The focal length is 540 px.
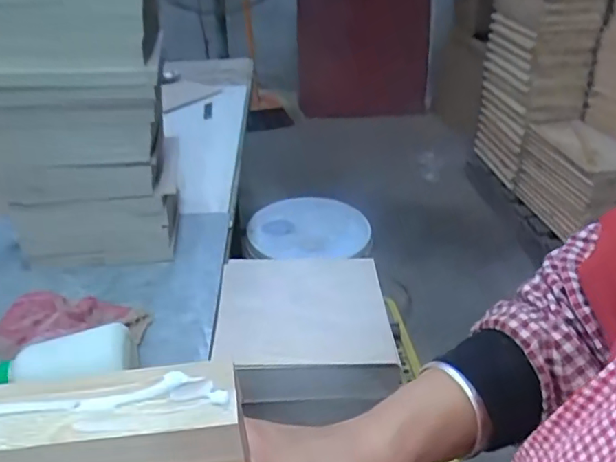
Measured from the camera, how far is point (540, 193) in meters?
1.901

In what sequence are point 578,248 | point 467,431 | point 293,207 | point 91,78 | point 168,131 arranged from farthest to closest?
point 293,207 > point 168,131 > point 91,78 > point 578,248 > point 467,431

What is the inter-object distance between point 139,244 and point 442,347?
3.535ft

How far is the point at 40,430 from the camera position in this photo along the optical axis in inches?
8.61

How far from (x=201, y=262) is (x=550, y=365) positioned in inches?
18.35

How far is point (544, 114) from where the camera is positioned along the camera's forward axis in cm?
191.9

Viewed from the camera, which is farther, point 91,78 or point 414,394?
point 91,78

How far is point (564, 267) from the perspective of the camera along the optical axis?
36.4 centimetres

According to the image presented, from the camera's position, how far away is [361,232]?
1346 millimetres

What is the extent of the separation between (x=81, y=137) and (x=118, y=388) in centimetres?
43.7

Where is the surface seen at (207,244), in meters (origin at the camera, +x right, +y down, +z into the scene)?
(-0.137, 0.018, 0.739)

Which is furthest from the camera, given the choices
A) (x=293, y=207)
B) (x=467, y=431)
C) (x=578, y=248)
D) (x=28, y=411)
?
(x=293, y=207)

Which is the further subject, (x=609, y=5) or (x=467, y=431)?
(x=609, y=5)

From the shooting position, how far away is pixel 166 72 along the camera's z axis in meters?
1.347

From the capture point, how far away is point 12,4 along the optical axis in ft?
1.702

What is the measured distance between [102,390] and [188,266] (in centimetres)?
47.6

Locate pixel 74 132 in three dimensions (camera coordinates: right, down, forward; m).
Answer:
(-0.251, -0.106, 0.584)

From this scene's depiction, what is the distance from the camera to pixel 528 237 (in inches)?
71.70

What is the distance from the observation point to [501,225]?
1910 mm

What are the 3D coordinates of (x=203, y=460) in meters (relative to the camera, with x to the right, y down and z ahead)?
(-0.044, 0.097, 0.229)

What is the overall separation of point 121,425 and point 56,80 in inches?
17.35

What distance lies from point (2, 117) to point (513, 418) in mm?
546
